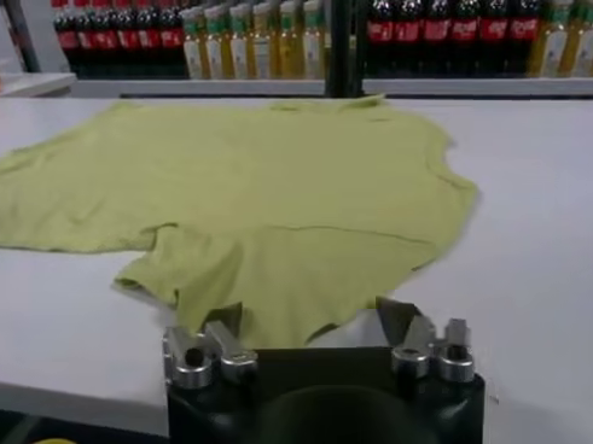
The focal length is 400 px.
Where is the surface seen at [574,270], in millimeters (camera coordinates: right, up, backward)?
(176, -31, -245)

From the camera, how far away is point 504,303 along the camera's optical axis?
0.734ft

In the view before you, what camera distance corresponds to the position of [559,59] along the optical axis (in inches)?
39.11

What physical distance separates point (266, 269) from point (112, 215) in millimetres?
164

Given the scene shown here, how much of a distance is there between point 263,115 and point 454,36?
2.346ft

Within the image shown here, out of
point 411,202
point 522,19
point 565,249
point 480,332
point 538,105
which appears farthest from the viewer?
point 522,19

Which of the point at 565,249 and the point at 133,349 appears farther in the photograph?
the point at 565,249

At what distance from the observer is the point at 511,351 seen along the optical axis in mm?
194

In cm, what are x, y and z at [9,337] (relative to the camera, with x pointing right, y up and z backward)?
(-16.0, -6.4, -22.0)

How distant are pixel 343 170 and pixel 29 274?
0.28 metres

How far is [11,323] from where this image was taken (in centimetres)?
22.9

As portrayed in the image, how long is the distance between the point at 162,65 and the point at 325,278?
46.91 inches

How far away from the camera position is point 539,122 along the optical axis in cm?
50.2

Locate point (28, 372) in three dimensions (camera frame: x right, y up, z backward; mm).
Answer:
(-134, -75, -198)

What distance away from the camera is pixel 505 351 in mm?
194

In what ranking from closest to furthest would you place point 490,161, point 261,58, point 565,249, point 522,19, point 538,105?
point 565,249
point 490,161
point 538,105
point 522,19
point 261,58

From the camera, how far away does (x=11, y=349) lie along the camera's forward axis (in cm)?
21.2

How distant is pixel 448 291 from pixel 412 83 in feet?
3.13

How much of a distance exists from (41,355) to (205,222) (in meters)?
0.14

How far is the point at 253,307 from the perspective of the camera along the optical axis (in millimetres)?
228

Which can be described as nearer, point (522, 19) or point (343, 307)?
point (343, 307)

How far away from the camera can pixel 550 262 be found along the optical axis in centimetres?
25.5

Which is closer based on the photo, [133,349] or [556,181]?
[133,349]
